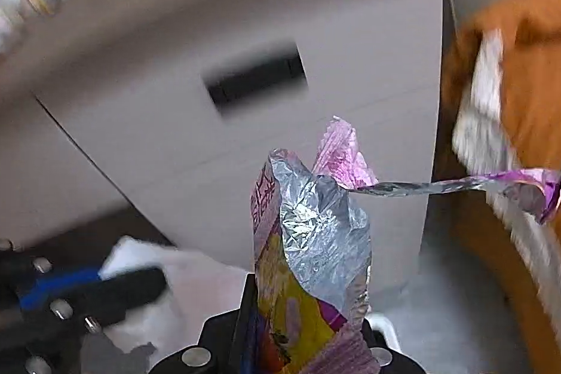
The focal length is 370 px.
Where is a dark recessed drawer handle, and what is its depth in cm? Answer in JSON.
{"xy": [257, 83], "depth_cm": 24.1}
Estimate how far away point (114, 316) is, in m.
0.10
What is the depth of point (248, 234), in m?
0.39
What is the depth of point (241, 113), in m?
0.26
